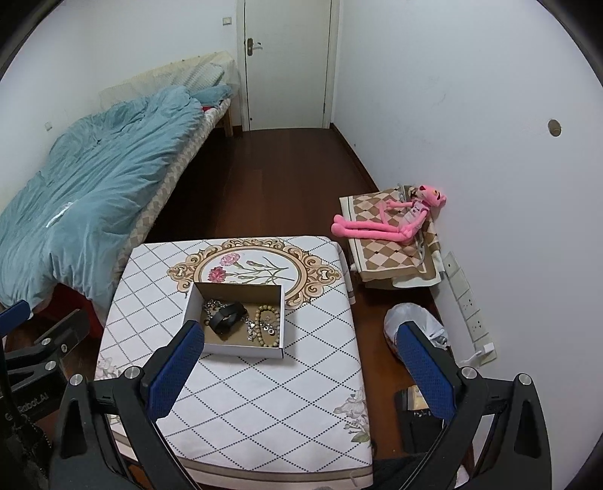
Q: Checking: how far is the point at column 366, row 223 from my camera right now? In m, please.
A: Its depth is about 0.932 m.
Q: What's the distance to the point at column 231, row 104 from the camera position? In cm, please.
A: 189.8 cm from the camera.
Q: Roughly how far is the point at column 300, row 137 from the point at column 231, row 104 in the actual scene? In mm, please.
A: It's about 797 mm.
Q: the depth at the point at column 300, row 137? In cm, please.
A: Its depth is about 208.7 cm.
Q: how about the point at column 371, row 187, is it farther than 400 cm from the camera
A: Nope.
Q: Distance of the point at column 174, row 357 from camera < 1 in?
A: Nope.
